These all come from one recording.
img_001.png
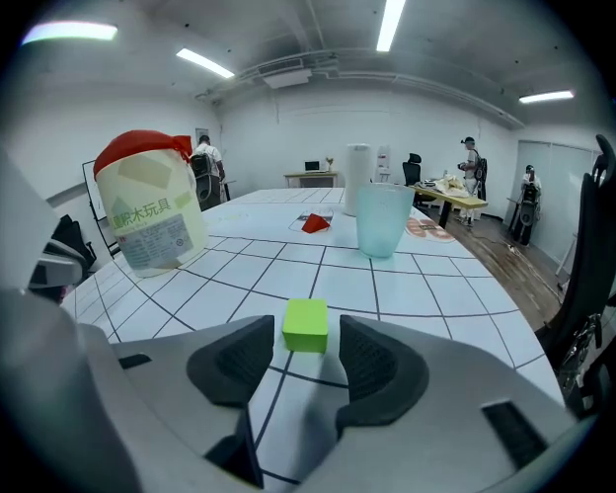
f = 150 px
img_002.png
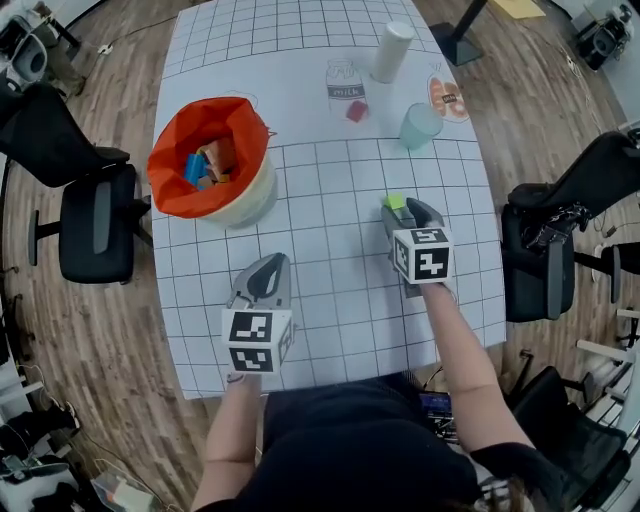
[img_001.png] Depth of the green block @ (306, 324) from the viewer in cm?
about 9.5 centimeters

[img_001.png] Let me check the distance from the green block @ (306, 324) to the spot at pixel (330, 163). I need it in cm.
about 309.1 centimeters

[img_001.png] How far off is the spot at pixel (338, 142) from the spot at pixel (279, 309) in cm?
about 374.6 centimeters

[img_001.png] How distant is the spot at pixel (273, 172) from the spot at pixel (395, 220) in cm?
about 401.6 centimeters

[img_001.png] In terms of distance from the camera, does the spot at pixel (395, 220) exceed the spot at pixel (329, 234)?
no

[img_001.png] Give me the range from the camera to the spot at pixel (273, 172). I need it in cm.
about 357.2 centimeters

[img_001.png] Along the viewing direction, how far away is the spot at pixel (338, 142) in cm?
about 292.8 centimeters

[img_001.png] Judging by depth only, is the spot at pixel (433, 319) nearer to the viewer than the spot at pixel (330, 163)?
yes

